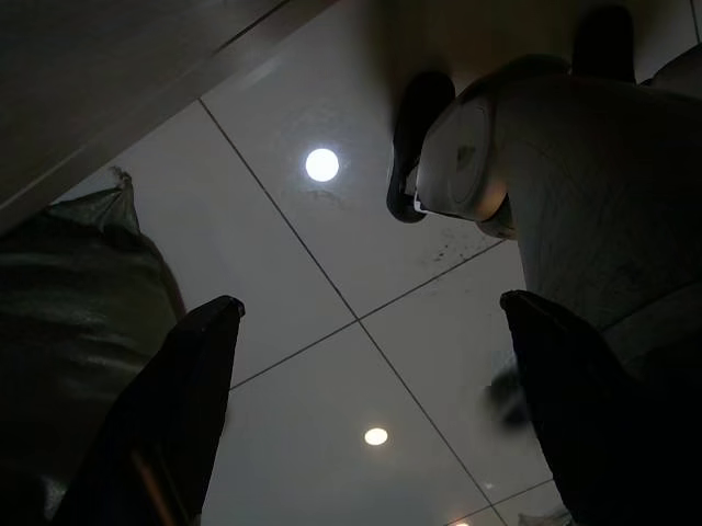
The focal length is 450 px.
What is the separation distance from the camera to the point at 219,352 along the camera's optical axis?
3.67 inches

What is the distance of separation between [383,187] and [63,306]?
16.77 inches

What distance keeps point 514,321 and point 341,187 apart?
51.5cm

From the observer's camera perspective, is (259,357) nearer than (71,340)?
No

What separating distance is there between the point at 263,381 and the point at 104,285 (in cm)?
28.3

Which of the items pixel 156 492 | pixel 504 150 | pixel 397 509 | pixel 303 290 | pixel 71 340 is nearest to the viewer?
pixel 156 492

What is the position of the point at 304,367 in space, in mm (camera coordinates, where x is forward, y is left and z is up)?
(715, 83, -173)

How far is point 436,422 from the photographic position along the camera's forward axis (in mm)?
792

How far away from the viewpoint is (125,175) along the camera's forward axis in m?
0.581

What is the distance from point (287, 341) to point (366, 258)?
0.598 ft

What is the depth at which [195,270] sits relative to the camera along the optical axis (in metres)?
0.630

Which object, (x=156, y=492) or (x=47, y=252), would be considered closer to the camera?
(x=156, y=492)

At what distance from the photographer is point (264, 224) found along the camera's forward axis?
61.7 cm

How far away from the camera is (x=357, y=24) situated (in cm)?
51.9

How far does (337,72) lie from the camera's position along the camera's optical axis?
54.3cm

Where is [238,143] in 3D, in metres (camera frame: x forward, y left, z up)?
(0.571, 0.150, 0.150)

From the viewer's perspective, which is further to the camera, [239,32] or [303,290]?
[303,290]

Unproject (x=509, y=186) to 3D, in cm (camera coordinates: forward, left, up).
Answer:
(19.6, -6.7, 3.2)

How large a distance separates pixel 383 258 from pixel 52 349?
42.7 centimetres

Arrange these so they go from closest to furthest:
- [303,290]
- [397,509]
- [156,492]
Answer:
[156,492] → [303,290] → [397,509]

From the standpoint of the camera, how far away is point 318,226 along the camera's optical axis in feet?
2.052

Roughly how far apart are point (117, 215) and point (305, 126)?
10.95 inches

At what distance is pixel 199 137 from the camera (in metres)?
0.564
